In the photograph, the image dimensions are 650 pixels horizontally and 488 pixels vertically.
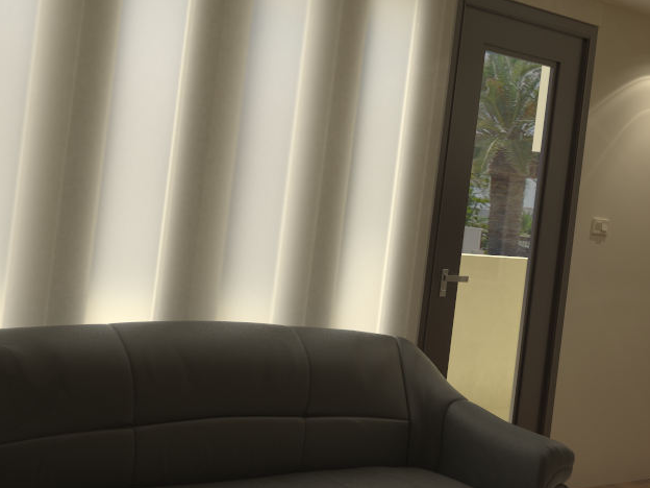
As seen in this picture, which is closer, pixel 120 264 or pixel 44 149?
pixel 44 149

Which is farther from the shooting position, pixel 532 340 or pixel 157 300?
pixel 532 340

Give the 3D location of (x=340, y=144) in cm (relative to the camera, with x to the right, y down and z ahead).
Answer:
(6, -42, 391)

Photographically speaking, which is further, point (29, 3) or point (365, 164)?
point (365, 164)

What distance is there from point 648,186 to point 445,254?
152cm

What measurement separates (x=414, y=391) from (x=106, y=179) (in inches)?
58.5

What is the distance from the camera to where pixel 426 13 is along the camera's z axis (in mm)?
4088

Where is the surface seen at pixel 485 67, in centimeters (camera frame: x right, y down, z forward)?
(78, -86, 443)

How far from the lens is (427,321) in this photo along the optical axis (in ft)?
14.2

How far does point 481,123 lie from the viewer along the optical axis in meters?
4.46

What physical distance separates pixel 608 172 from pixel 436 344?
142cm

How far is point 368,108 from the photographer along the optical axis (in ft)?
13.0

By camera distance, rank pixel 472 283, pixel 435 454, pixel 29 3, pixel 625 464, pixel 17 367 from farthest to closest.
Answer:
pixel 625 464
pixel 472 283
pixel 435 454
pixel 29 3
pixel 17 367

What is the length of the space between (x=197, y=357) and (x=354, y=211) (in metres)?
1.10

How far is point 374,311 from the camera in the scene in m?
4.12

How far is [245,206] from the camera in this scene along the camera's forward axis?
145 inches

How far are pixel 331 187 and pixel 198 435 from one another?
1.24 meters

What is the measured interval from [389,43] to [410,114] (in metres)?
0.33

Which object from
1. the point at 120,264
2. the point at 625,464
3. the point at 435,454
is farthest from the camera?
the point at 625,464

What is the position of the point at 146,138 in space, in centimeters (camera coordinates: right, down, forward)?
(-66, -39, 341)

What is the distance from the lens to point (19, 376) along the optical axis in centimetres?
287

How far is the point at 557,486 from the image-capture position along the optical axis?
3.40 metres

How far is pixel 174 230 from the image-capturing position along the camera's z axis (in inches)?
139
